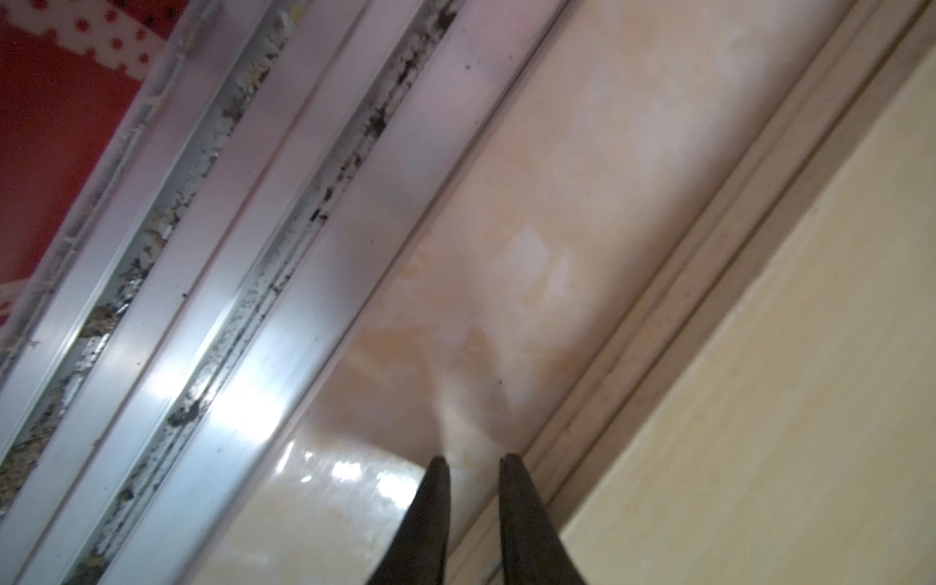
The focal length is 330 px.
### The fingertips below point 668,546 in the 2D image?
No.

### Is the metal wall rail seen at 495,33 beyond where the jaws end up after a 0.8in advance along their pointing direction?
Yes.

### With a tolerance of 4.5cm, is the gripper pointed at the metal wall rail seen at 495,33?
No.

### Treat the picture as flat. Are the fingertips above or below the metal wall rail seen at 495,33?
Below.

